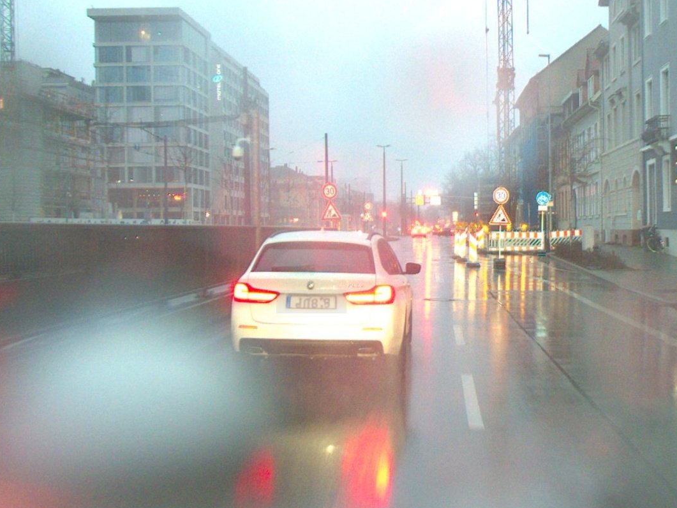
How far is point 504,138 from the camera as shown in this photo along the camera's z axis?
4836cm

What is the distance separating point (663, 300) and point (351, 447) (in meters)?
15.3

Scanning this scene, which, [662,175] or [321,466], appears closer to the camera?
[321,466]

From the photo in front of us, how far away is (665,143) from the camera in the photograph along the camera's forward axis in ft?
140

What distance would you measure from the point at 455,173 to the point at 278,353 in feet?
100

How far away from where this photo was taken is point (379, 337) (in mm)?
9623

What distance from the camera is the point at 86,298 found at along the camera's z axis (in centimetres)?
1008

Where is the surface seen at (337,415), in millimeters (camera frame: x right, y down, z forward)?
(-5, 1415, 9532)

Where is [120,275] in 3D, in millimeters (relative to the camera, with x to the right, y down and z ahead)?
(-2254, 206, 11011)

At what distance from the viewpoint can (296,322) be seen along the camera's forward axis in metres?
9.67

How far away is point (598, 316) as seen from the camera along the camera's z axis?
156 feet

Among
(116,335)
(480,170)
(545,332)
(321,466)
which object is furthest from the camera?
(545,332)

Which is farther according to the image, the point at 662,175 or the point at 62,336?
the point at 662,175

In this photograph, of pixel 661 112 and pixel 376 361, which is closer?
pixel 376 361

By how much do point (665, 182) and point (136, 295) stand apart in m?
36.7

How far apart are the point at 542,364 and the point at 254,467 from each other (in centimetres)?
4017

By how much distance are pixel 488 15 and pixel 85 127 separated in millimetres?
15396

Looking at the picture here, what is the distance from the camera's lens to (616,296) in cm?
4760

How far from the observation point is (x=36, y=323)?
8.67 meters

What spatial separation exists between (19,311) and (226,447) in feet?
7.47

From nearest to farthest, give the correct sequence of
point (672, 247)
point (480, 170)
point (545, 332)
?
1. point (480, 170)
2. point (672, 247)
3. point (545, 332)

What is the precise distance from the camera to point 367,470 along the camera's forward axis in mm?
9511

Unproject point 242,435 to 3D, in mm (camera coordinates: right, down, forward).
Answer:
(-868, 1582, 9608)
